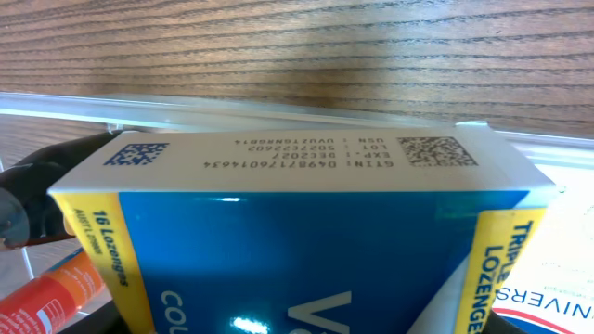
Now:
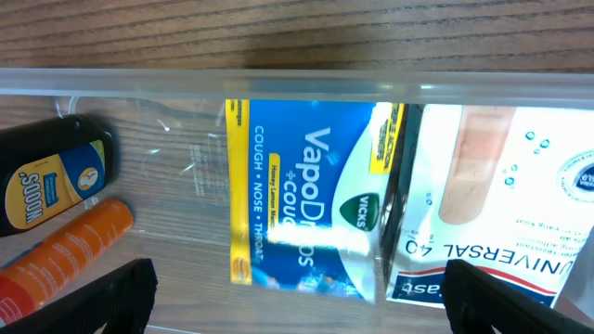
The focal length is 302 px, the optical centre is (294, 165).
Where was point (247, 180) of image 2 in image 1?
hidden
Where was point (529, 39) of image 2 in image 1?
[561, 92]
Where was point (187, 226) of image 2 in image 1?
hidden
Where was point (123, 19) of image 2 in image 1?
[179, 46]
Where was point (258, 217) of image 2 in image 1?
hidden
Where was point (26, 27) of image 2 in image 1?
[90, 48]
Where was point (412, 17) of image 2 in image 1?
[449, 64]
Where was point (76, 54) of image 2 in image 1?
[131, 74]
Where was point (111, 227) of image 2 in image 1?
hidden
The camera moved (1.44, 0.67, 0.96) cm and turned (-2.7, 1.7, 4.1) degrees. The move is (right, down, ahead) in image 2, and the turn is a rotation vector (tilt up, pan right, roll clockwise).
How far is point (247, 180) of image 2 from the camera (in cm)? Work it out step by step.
Same point in image 1: hidden, so can't triangulate
Estimated depth ≈ 14.8 cm
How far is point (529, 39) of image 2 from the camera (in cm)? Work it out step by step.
Same point in image 1: (561, 92)
Lens distortion: small
With the camera's turn undone = (561, 92) rotated by (2.7, -1.7, -4.1) degrees = (543, 60)
Parallax in y = 60 - 39 = 21 px
Pixels from centre = 60 - 165 = -105 px
Depth = (focal length * move down - pixels from centre * move ahead) / parallax = (302 * 0.67 - (-105) * 0.96) / 21 = (202.34 - (-100.8)) / 21 = 303.14 / 21 = 14.4 cm
